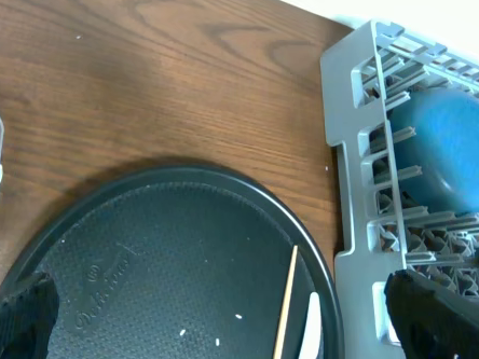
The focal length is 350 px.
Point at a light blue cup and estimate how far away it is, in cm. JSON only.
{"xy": [456, 147], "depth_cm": 46.5}
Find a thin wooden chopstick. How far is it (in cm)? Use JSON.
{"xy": [293, 256], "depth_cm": 42.6}
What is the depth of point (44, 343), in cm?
9.0
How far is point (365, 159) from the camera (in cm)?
44.2
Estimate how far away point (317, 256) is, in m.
0.426
